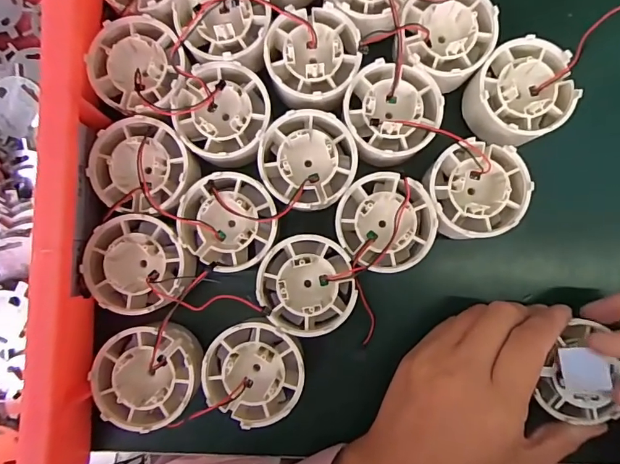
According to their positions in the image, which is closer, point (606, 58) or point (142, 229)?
point (142, 229)

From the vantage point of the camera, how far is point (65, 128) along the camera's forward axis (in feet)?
0.656

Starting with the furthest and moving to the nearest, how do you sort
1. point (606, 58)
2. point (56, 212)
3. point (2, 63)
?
point (606, 58), point (2, 63), point (56, 212)

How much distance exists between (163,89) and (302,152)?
8.3cm

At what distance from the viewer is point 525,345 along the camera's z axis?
212 millimetres

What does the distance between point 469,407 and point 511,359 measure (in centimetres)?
3.0

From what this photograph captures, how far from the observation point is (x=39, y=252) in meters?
0.193

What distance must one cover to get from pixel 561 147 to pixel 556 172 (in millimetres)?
17

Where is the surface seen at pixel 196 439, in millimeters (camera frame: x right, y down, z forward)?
(-86, 157, 340)

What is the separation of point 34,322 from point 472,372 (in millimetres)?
195

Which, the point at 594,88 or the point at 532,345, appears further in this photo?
the point at 594,88

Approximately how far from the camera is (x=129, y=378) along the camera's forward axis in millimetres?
234

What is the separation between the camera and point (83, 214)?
0.241 meters

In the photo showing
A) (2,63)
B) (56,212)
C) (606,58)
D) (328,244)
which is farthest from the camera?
(606,58)

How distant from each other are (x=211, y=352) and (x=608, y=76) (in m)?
0.304

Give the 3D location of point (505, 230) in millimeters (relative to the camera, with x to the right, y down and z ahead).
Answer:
(101, -1, 232)

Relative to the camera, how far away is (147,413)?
248 millimetres

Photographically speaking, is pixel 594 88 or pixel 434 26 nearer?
pixel 434 26

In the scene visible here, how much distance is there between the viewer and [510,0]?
0.923 ft

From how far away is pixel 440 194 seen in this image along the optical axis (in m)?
0.241

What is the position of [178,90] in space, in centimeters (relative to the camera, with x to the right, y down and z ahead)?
(-7.0, -7.5, 23.9)

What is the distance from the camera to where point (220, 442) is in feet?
1.157

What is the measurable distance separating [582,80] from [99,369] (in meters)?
0.343
